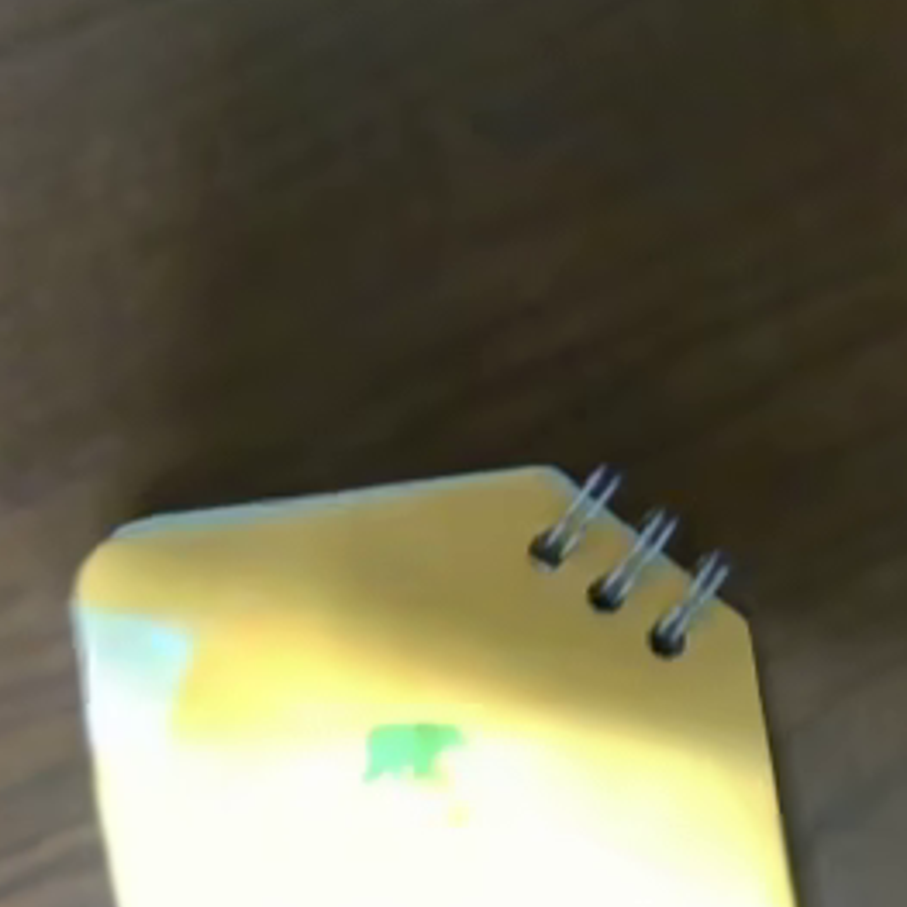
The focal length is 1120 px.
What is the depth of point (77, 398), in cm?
15.3
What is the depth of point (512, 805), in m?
0.131
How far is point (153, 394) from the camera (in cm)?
15.2
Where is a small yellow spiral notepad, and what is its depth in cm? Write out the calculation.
Pixel: (439, 819)
Edges: (105, 834), (766, 752)
Apparent size = √((766 − 105)² + (834 − 752)²) = 666 px
Physical size ≈ 8.0 cm
Distance = focal length × physical size / apparent size = 1120 × 8.0 / 666 = 13.5 cm
